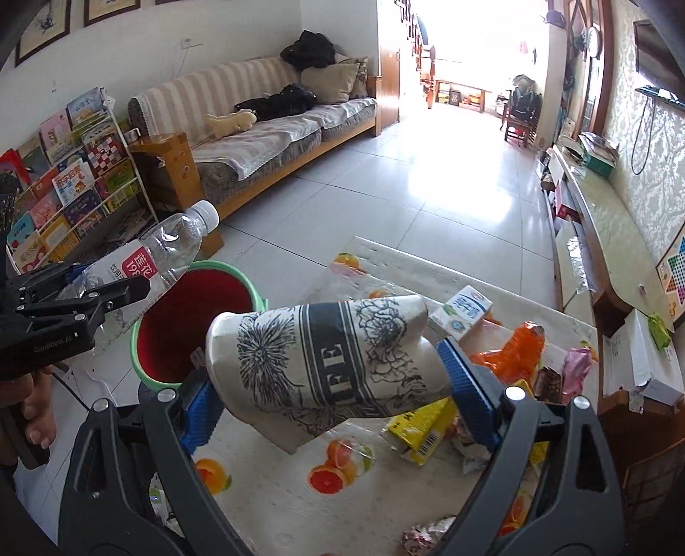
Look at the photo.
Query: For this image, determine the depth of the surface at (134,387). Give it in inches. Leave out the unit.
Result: 27.2
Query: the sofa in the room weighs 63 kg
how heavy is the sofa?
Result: the sofa weighs 63 kg.
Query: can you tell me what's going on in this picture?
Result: a gripper is holding a crumpled paper cup over a cluttered table in a living room, while another gripper at the left holds a plastic bottle near a bin.
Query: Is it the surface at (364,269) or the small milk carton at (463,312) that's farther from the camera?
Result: surface at (364,269)
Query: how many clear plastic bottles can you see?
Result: just one
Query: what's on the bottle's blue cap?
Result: the cap is white, not blue
